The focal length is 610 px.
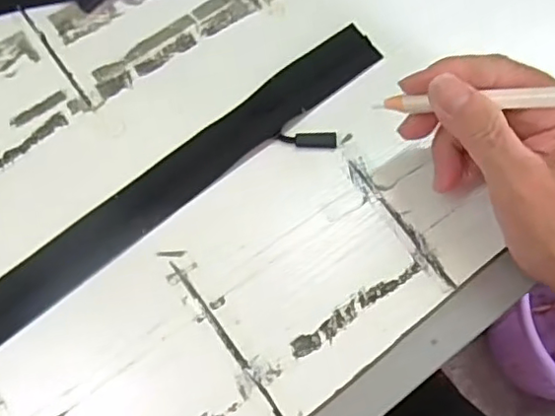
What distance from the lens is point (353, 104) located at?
1.194 feet

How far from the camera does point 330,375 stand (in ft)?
1.021

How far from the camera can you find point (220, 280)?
329 mm

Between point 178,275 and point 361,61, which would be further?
point 361,61

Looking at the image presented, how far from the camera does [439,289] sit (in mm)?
325

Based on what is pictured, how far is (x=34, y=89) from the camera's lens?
1.219ft

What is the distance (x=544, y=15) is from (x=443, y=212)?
0.155 m

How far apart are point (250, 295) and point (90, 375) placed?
3.55 inches

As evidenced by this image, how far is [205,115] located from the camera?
36.2cm

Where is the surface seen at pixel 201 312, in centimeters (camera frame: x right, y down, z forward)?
(-4.0, 5.5, 32.4)

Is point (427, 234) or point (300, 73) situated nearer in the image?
point (427, 234)

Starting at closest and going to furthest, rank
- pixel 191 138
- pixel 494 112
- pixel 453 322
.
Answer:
pixel 494 112, pixel 453 322, pixel 191 138

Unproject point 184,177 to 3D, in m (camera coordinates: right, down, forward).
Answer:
(-0.053, -0.017, 0.352)

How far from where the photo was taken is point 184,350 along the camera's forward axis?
1.040 feet

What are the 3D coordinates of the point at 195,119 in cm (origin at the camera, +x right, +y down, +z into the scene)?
(-4.8, -5.2, 36.2)

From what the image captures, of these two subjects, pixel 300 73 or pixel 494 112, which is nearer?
pixel 494 112

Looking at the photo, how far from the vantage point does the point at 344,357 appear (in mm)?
315

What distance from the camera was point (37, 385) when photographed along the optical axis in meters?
0.312

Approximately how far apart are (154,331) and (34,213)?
96 mm

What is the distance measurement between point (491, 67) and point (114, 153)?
0.691 feet

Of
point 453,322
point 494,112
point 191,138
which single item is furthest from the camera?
point 191,138

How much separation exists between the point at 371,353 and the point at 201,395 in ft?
0.291

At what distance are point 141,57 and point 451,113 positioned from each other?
198 mm
